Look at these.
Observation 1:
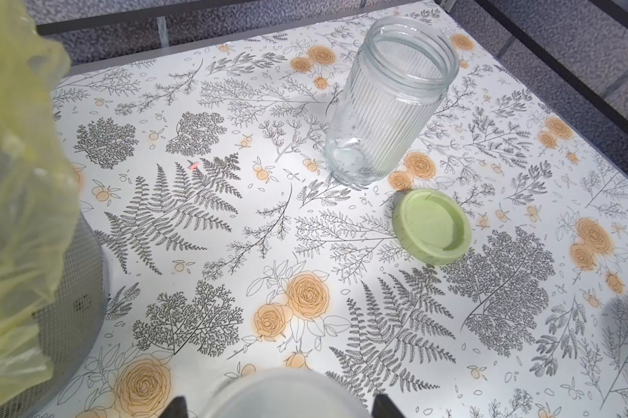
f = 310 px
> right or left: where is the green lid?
right
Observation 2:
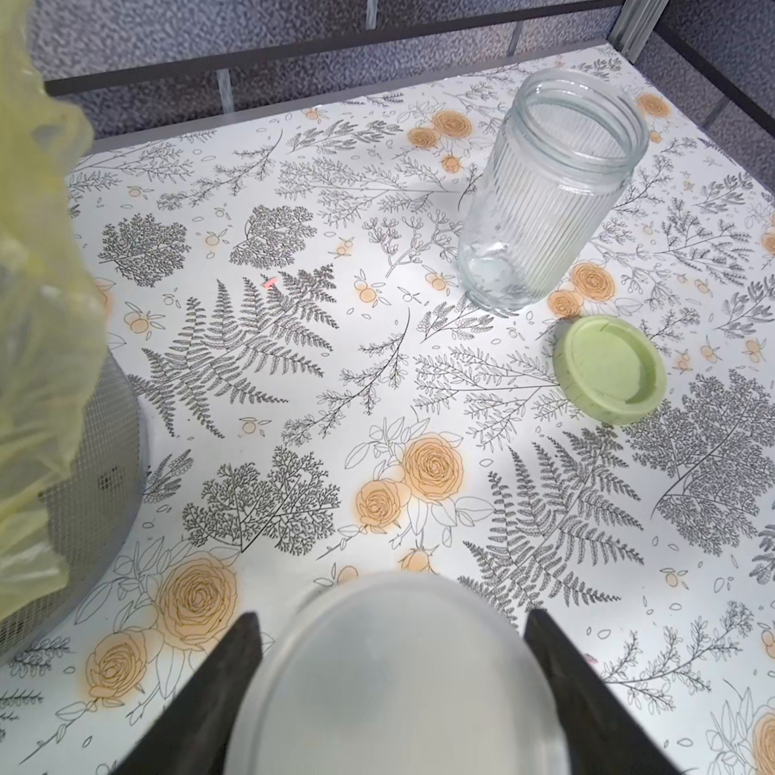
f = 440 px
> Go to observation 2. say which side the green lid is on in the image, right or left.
right
